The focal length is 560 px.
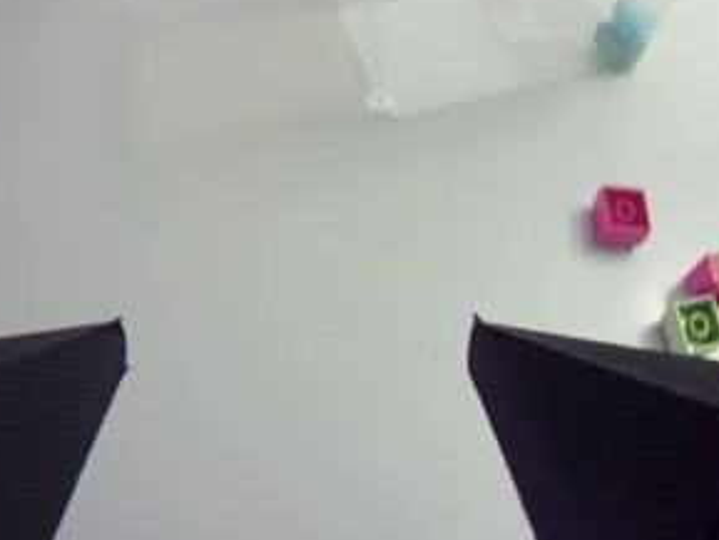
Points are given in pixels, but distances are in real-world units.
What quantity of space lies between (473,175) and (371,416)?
17.1cm

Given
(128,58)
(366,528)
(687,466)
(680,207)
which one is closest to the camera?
(687,466)

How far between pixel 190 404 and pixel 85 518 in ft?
0.30

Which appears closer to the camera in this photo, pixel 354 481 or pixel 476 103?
pixel 354 481

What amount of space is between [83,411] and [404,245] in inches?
10.70

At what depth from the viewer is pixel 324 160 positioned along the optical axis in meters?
0.37

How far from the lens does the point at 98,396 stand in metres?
0.09

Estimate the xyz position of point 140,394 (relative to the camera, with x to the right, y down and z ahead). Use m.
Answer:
(-0.123, 0.075, 0.302)

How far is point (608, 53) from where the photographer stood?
0.38m

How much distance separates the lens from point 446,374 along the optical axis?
0.31m

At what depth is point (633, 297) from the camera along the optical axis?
32.4 cm

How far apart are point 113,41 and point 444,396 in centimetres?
40.3

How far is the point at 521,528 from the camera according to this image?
26.8 centimetres

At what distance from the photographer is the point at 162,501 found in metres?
0.28

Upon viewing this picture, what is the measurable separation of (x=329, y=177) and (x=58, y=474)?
0.31m

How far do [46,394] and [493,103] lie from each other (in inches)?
14.96

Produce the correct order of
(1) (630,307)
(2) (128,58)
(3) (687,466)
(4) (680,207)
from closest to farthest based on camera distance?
(3) (687,466) → (1) (630,307) → (4) (680,207) → (2) (128,58)

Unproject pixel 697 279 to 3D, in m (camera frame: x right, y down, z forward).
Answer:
(0.215, 0.013, 0.312)

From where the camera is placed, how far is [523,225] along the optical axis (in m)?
0.35

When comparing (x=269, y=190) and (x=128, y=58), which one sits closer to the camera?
(x=269, y=190)

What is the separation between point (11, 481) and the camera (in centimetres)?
6.3

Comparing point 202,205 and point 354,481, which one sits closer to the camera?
point 354,481

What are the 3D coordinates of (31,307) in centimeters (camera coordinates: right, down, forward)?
(-21.2, 3.1, 32.4)
